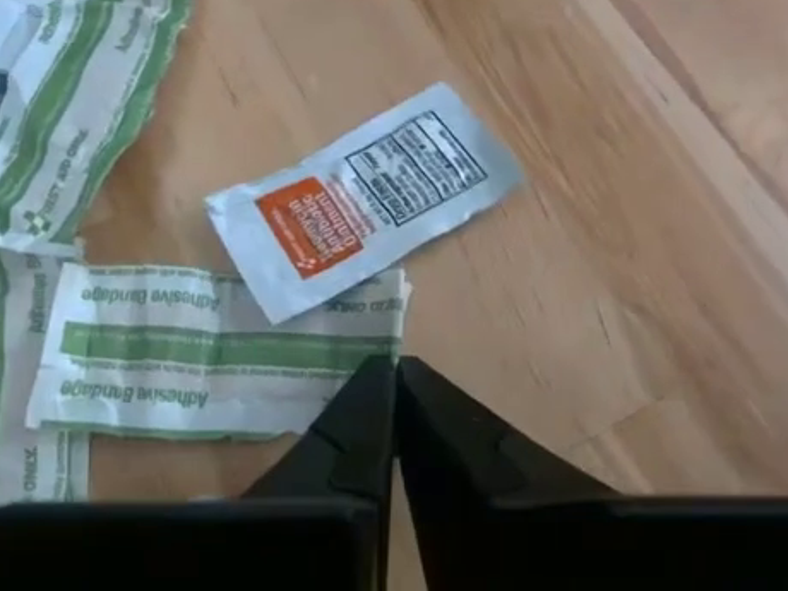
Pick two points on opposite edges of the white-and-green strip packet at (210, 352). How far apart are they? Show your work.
Actual size: about 5.9 cm
Edge pixels: (44, 349), (368, 355)
Size in pixels = sqrt((368 - 44)^2 + (355 - 349)^2) = 324 px
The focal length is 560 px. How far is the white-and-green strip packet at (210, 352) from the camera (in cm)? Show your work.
Depth = focal length * actual size / size in pixels = 560 * 5.9 / 324 = 10.2 cm
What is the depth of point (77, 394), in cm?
9.8
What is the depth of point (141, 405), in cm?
9.9
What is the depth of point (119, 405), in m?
0.098
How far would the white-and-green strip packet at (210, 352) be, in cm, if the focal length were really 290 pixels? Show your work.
Depth = focal length * actual size / size in pixels = 290 * 5.9 / 324 = 5.3 cm
